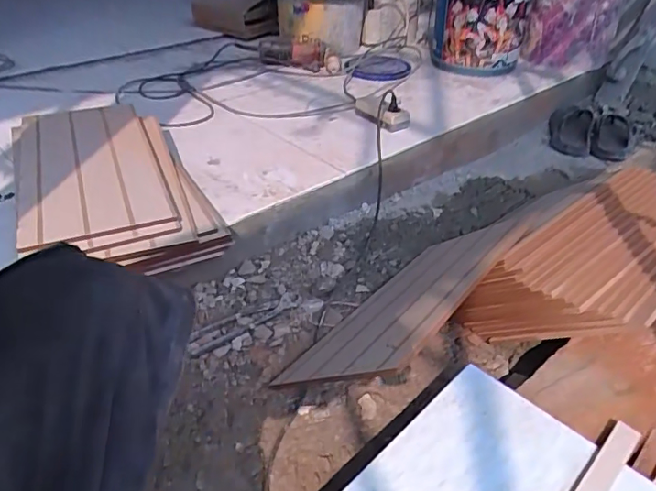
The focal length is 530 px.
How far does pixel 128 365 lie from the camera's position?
33.9 centimetres

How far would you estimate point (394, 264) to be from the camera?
1046 millimetres

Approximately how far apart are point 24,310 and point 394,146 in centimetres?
97.7

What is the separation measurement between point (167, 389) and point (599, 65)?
1.730 m

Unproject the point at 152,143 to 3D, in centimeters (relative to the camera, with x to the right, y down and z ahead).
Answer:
(-34.6, -20.2, 103.7)

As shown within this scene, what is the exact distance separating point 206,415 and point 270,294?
262mm

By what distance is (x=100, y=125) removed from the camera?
108.4 centimetres

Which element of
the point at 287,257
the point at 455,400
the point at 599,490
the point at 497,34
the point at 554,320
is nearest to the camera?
the point at 599,490

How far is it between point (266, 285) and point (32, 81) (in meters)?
1.058

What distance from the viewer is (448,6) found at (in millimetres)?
1444

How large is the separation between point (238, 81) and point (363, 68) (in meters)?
0.362

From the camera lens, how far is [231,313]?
0.899m

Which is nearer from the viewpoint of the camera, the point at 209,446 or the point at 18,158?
the point at 209,446

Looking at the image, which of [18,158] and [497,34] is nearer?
[18,158]

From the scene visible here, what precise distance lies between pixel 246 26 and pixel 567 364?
1.574 meters

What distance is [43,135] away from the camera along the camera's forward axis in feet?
3.640

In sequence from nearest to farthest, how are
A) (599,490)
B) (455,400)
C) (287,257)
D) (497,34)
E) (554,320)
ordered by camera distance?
(599,490), (455,400), (554,320), (287,257), (497,34)

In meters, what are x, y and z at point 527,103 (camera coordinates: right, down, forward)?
(0.555, -0.395, 1.464)

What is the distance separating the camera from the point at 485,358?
0.845 metres

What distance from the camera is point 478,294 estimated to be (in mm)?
849

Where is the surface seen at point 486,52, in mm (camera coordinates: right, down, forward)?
(449, -545, 1485)

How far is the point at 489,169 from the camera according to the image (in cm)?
136.7

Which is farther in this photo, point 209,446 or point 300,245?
point 300,245
